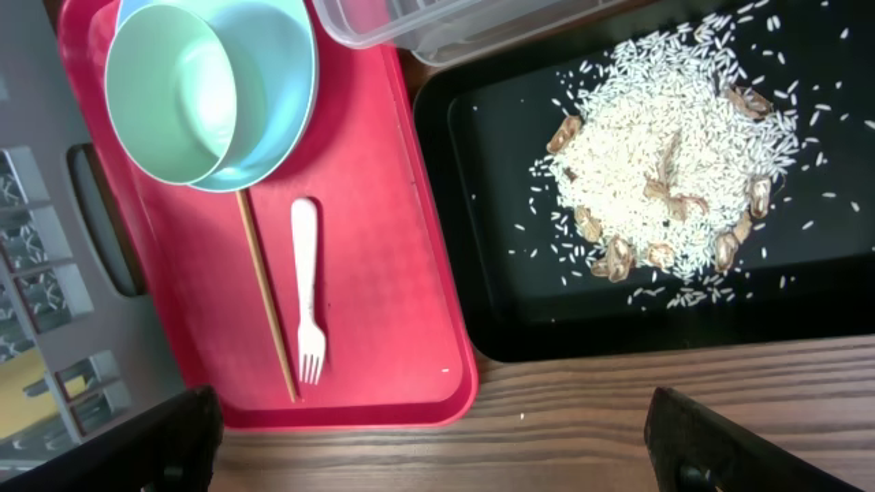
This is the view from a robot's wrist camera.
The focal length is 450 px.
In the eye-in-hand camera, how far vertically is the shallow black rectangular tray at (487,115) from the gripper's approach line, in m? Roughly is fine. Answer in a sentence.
Offset is 0.03 m up.
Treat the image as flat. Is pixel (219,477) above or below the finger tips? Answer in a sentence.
Pixel (219,477) appears below the finger tips in the image.
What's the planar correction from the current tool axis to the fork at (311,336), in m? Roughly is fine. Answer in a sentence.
The gripper should go 0.11 m left and 0.16 m down.
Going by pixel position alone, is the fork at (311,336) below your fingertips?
No.
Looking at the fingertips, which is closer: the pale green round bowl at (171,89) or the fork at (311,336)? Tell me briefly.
Nearer: the fork
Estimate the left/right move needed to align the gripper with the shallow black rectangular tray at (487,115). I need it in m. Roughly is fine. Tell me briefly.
Best guess: 0.03 m right.
